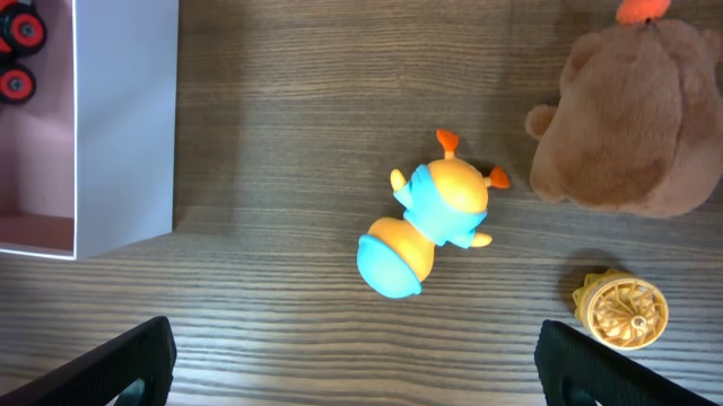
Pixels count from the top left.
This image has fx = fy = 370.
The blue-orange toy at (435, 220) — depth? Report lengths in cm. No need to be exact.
23 cm
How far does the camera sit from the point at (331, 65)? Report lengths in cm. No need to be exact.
27 cm
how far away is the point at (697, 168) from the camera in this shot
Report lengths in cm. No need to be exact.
18 cm
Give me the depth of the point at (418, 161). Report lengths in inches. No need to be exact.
11 in
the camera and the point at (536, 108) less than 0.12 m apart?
no
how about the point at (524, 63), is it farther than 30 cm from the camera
no
